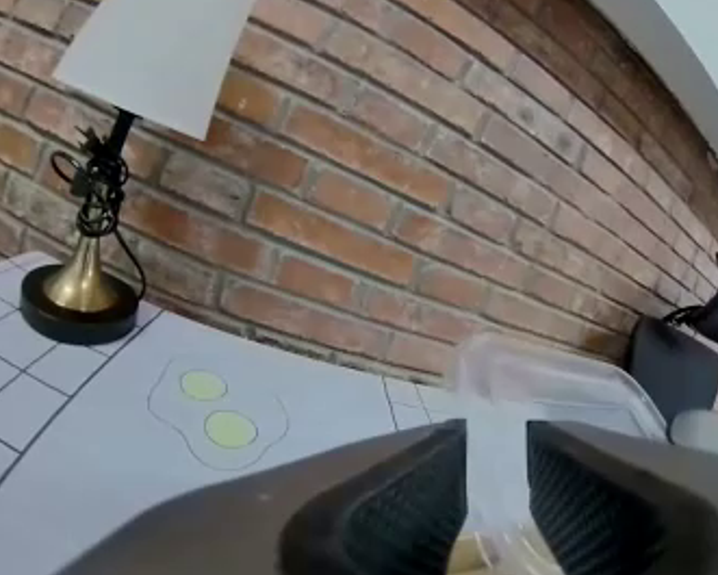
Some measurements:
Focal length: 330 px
Work out how far point (673,335) is from the camera's viewpoint. Use a full sentence.
Answer: The range from the camera to point (673,335) is 472 millimeters.
What is the depth value of point (460,324)? Use a full sentence.
Answer: Along the camera's viewing axis, point (460,324) is 501 millimeters out.
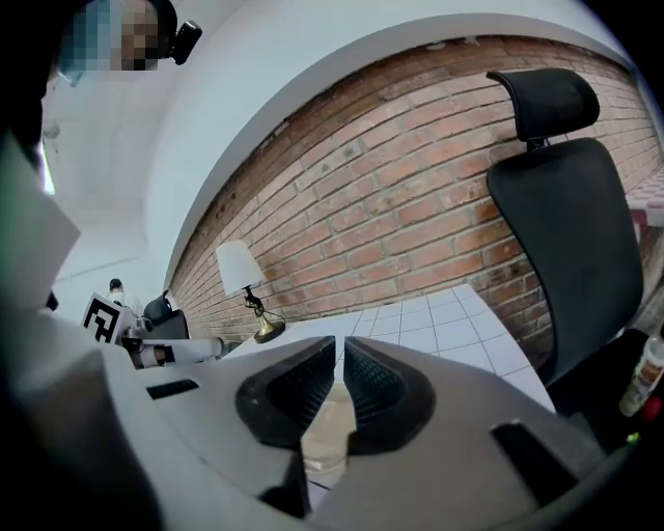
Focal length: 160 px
Work out how far point (221,155) is from the camera's viewpoint. Use a full sentence.
Answer: The range from the camera to point (221,155) is 417 millimeters.
What is the depth value of point (298,141)? Use a full sentence.
Answer: Along the camera's viewing axis, point (298,141) is 446 millimeters out.
